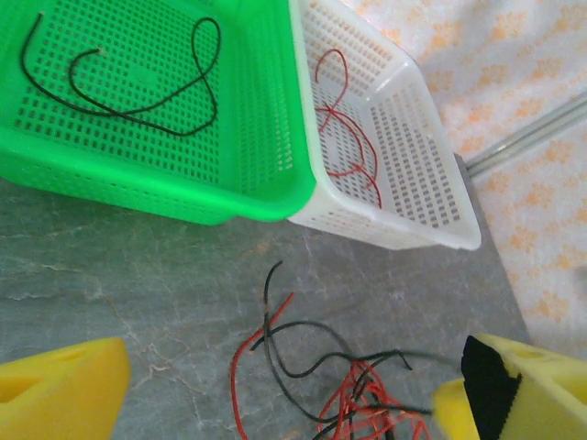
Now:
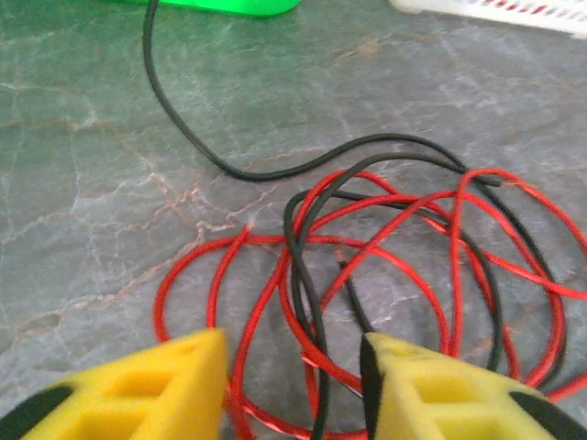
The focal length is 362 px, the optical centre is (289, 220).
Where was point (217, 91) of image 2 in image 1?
[172, 276]
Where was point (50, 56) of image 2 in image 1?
[78, 245]
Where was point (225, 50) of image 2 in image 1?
[180, 246]
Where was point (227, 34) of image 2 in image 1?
[183, 233]
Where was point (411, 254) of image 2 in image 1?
[256, 388]
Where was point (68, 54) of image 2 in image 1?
[88, 244]
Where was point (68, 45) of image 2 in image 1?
[89, 237]
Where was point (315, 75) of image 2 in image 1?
[228, 267]
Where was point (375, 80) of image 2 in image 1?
[261, 272]
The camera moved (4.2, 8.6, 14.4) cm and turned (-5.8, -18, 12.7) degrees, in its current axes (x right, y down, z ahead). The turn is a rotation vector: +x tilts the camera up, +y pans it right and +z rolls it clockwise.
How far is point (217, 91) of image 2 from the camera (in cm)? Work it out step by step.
Same point in image 1: (172, 276)
Lens distortion: small
Corrected for the turn = (172, 276) rotated by (5.8, 18, -12.7) degrees = (300, 248)
Disparity in y = 248 − 91 = 157 px
Pixels from centre = 248 − 220 = 28 px
Depth = (focal length × move down − pixels from centre × move ahead) / disparity = (362 × 8.6 − 28 × 14.4) / 157 = (3113.2 − 403.2) / 157 = 2710 / 157 = 17.3 cm
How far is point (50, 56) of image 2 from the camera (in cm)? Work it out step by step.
Same point in image 1: (78, 245)
Lens distortion: small
Corrected for the turn = (78, 245) rotated by (5.8, 18, -12.7) degrees = (216, 236)
Disparity in y = 236 − 56 = 180 px
Pixels from centre = 236 − 220 = 16 px
Depth = (focal length × move down − pixels from centre × move ahead) / disparity = (362 × 8.6 − 16 × 14.4) / 180 = (3113.2 − 230.4) / 180 = 2882.8 / 180 = 16.0 cm
